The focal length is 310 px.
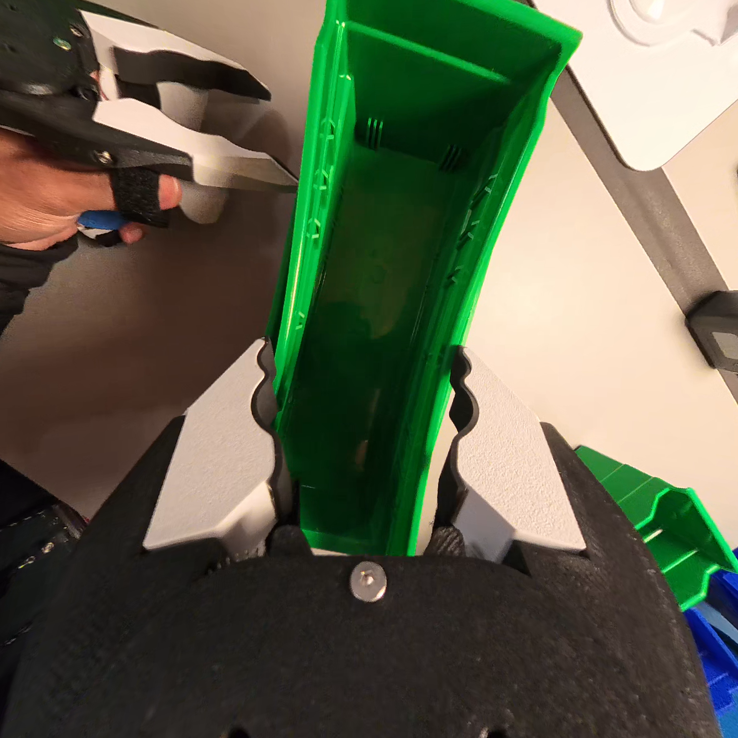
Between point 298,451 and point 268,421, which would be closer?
point 268,421

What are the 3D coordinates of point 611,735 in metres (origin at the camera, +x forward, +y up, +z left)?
(0.038, -0.044, -0.029)

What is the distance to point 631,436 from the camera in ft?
1.092

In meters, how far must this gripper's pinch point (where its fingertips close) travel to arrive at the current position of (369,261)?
0.082

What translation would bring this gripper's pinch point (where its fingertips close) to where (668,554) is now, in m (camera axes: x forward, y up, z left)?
(0.131, -0.185, -0.275)

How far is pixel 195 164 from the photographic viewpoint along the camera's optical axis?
16.2 cm

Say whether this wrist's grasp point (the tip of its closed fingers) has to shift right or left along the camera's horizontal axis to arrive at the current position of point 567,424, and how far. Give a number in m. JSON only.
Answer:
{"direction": "right", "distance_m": 0.208}

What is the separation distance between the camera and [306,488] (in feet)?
0.729

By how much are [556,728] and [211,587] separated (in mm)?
50

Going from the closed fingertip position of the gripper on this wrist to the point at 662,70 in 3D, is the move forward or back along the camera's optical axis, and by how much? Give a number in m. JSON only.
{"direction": "forward", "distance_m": 0.097}

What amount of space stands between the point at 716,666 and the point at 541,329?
0.612 meters

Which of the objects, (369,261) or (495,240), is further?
(369,261)

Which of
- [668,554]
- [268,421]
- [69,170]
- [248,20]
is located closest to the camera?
[268,421]

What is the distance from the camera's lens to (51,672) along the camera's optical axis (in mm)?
43

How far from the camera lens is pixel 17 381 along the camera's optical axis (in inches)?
10.59

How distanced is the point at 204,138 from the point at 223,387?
0.154 metres

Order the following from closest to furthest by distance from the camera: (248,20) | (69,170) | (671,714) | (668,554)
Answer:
(671,714)
(69,170)
(248,20)
(668,554)

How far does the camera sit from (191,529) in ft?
0.199

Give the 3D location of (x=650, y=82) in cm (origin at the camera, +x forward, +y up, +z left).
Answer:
(25.2, 23.3, -22.9)

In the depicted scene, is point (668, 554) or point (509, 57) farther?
point (668, 554)

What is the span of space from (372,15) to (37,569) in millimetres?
557

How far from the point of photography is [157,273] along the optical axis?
259 millimetres

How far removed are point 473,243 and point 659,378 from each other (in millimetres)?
311

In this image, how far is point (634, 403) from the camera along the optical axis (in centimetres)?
32.3

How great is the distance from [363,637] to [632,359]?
1.249 ft

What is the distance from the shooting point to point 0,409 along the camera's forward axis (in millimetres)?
274

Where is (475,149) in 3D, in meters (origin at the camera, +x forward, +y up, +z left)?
(0.192, 0.137, -0.066)
